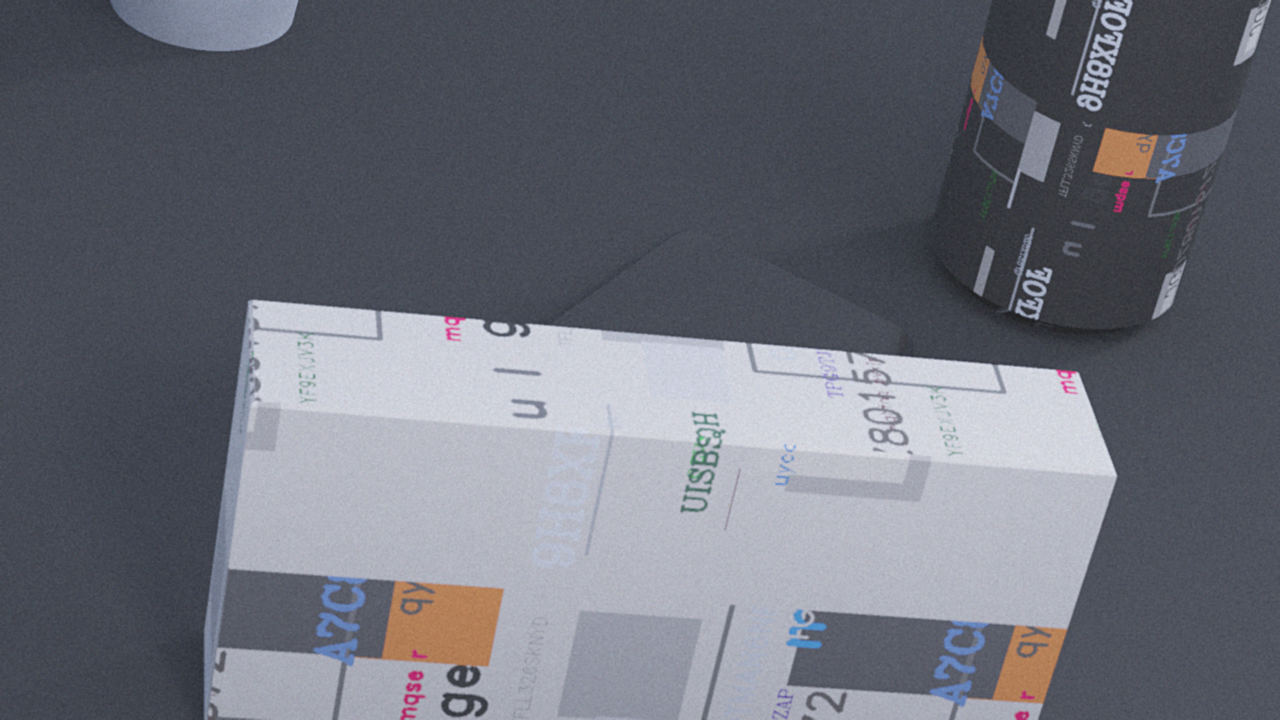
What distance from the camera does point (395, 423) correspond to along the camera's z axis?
655 millimetres

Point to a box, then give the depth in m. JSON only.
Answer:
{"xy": [638, 527], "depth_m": 0.677}

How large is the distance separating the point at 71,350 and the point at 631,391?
0.631 feet

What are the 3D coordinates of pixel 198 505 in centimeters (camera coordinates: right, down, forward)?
(-10.4, 3.4, 76.6)

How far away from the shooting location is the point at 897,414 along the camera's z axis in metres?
0.686

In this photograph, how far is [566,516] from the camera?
67.3 centimetres

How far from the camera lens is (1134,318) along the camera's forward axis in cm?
89.4

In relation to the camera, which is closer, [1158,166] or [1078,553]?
[1078,553]

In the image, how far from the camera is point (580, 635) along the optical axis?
69.2 cm

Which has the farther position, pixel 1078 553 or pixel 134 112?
pixel 134 112

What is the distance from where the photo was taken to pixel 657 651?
697 millimetres

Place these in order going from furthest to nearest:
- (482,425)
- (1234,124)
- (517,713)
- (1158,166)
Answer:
(1234,124)
(1158,166)
(517,713)
(482,425)

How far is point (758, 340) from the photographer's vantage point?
0.852m

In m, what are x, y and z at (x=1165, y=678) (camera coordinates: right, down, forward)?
(0.125, 0.076, 0.778)

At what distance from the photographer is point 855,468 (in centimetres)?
67.4

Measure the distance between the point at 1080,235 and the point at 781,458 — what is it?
0.746 feet

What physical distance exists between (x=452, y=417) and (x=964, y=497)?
4.33 inches

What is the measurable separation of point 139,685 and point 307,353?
0.310 ft
